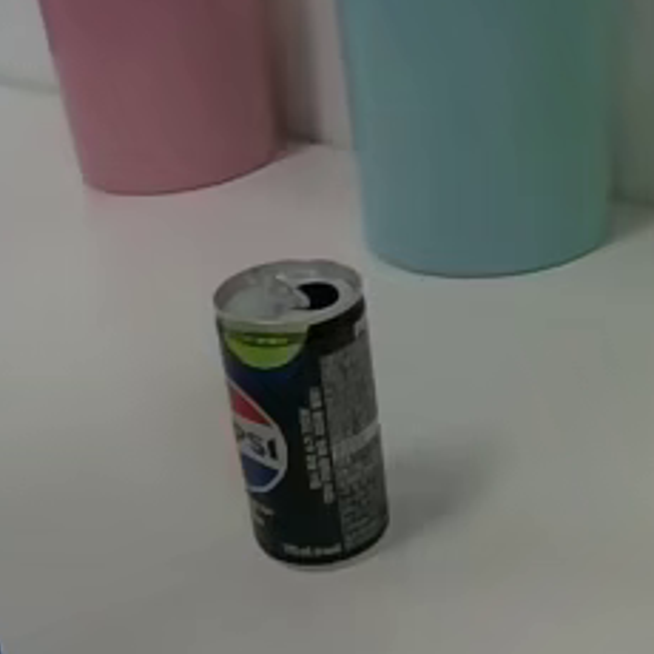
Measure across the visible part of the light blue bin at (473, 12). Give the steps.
Real size ~ 14.4 cm
Edges: (346, 63), (610, 43)
Size in the image = sqrt((610 - 346)**2 + (63 - 43)**2) = 265 px
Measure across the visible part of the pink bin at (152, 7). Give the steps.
Real size ~ 15.0 cm
Edges: (47, 30), (261, 3)
Size in the image = sqrt((261 - 47)**2 + (30 - 3)**2) = 216 px
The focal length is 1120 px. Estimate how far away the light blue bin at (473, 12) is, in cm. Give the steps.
Distance from the camera = focal length * real size / size in the image = 1120 * 14.4 / 265 = 60.9 cm
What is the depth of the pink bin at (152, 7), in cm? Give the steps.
Distance from the camera = focal length * real size / size in the image = 1120 * 15.0 / 216 = 77.8 cm
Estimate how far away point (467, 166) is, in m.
0.60
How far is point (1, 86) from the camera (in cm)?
112.8
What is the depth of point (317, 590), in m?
0.41
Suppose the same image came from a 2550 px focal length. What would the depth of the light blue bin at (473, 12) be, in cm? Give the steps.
Distance from the camera = focal length * real size / size in the image = 2550 * 14.4 / 265 = 138.6 cm
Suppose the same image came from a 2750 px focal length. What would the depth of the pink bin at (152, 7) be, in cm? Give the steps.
Distance from the camera = focal length * real size / size in the image = 2750 * 15.0 / 216 = 191.0 cm
